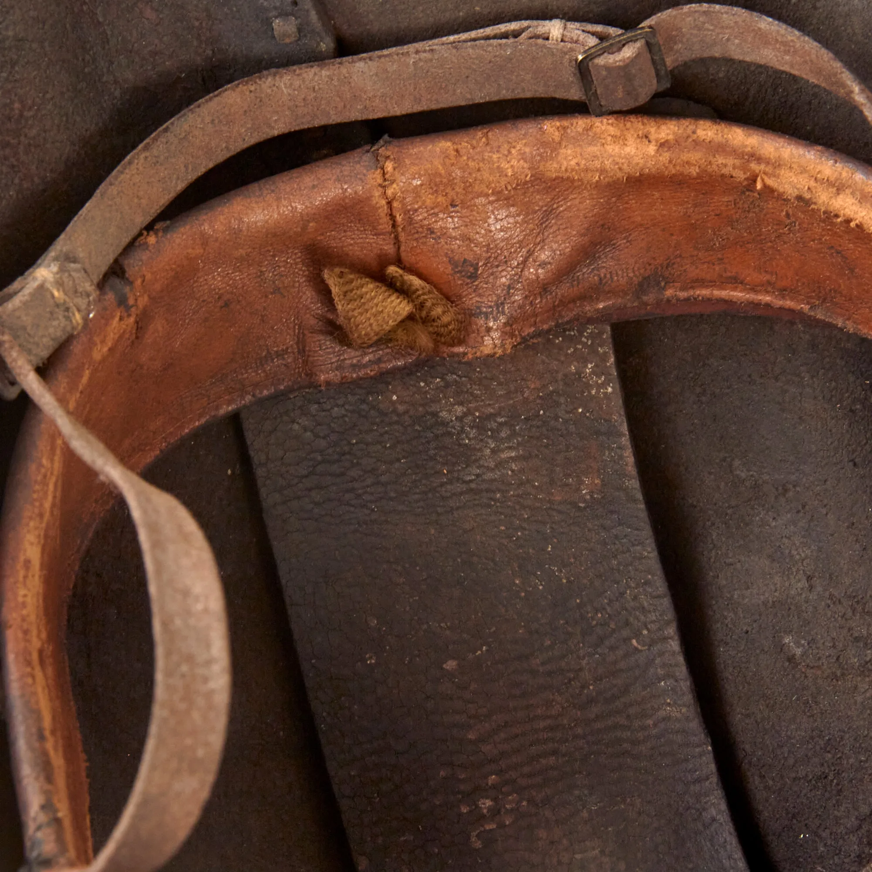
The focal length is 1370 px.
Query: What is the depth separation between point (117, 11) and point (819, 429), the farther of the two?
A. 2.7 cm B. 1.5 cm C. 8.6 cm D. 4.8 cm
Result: C
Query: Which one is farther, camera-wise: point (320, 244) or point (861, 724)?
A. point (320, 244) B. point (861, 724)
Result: B
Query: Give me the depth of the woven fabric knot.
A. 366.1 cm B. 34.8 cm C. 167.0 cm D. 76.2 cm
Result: B
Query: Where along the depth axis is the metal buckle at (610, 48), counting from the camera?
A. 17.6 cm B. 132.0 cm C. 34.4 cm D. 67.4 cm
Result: C
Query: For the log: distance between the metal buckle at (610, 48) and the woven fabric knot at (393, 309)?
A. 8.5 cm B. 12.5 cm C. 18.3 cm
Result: A
